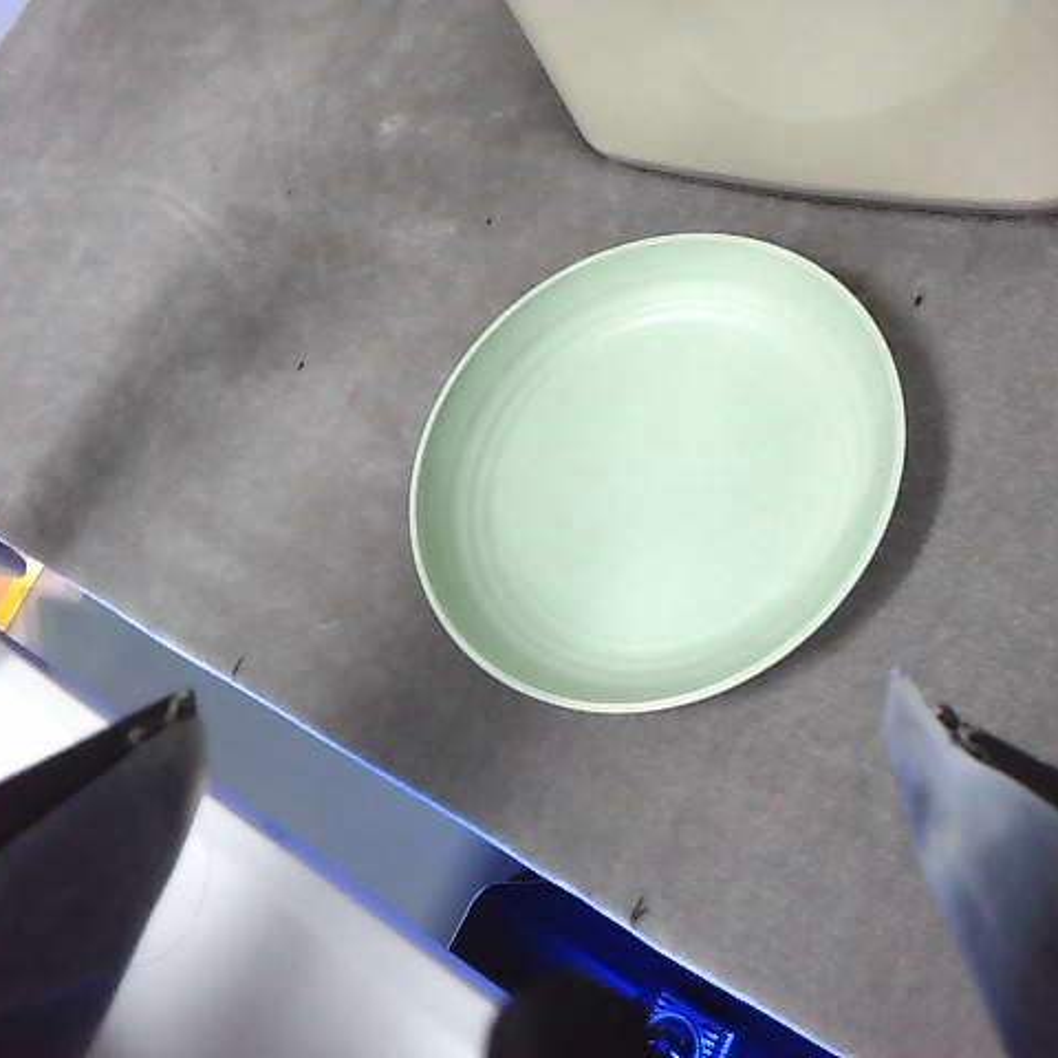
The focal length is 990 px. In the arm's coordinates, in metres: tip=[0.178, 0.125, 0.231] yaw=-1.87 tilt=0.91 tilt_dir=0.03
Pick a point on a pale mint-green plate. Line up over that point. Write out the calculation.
Pale mint-green plate: pixel (657, 479)
Where the gripper would land: (817, 905)
Error right in the picture ≈ -0.043 m
Error up in the picture ≈ 0.159 m
Picture right, in the arm's axes = (cos(yaw), sin(yaw)) = (cos(-1.87), sin(-1.87)) = (-0.295, -0.956)
Picture up, in the arm's axes = (-sin(yaw), cos(yaw)) = (0.956, -0.295)
Move = error right × picture right + error up × picture up = -0.043 × (-0.295, -0.956) + 0.159 × (0.956, -0.295) = (0.165, -0.006) m
New position = tip + move = (0.178, 0.125) + (0.165, -0.006) = (0.343, 0.119) m
Length of the move = √(0.165² + (-0.006)²) = 0.165 m
Lined up already (within 0.02 m)? 0.165 ≥ 0.02, so no
